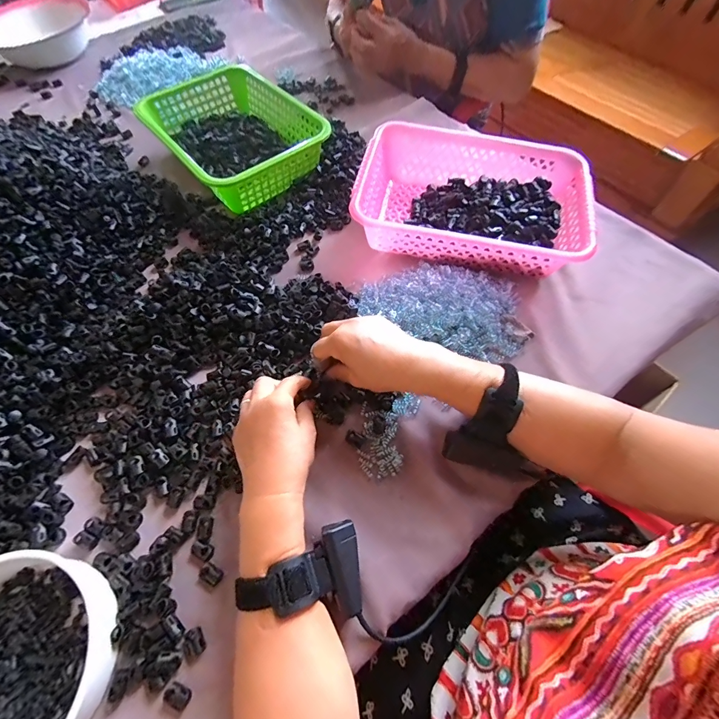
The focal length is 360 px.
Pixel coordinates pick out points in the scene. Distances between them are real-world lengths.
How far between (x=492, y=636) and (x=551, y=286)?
419 mm

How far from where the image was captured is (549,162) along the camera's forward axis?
0.54m

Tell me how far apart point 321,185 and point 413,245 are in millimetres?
209

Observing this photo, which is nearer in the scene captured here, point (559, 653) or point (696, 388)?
point (559, 653)

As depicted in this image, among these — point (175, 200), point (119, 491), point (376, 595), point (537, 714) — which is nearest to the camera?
point (537, 714)

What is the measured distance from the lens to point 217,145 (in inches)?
24.30

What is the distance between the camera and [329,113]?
0.75m

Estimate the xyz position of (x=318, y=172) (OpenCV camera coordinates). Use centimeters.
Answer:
(-6.8, -30.9, 58.8)

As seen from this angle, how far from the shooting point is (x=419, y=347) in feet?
1.19

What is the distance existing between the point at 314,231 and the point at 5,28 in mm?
991

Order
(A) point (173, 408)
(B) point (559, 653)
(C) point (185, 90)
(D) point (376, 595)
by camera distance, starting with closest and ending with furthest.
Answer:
(B) point (559, 653) → (D) point (376, 595) → (A) point (173, 408) → (C) point (185, 90)

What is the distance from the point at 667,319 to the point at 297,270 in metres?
0.49

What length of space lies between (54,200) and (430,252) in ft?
1.76

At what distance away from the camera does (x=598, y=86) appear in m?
1.17

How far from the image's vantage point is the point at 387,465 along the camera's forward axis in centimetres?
37.6

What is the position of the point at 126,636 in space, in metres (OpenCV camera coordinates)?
(-0.199, 0.237, 0.304)

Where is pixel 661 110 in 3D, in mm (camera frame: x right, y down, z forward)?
(882, -727, 1039)

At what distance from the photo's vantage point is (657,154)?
1.00 meters

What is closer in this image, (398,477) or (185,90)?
(398,477)

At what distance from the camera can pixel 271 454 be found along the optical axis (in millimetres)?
311

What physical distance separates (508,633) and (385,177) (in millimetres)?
590

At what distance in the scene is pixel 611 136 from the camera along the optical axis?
3.578ft

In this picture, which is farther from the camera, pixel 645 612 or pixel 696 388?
pixel 696 388
